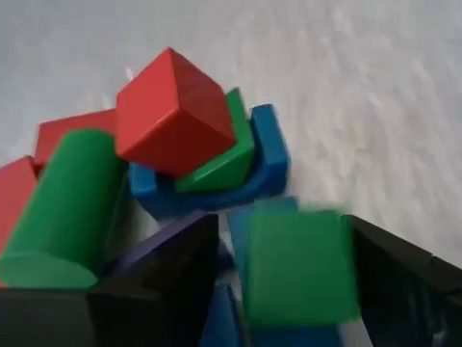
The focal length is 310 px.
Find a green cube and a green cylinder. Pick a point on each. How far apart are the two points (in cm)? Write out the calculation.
Green cube: pixel (301, 271), depth ≈ 8.3 cm
Green cylinder: pixel (51, 258), depth ≈ 9.2 cm
Gap in the image plane ≈ 7.2 cm
Depth gap = 9.2 − 8.3 = 0.9 cm
Straight-line distance = √(gap in the image plane² + depth gap²) = √(7.2² + 0.9²) = 7.3 cm
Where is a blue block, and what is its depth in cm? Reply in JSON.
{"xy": [163, 201], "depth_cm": 11.7}
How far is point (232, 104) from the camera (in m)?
0.118
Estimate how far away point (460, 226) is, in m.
0.130
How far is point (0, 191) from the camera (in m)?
0.133
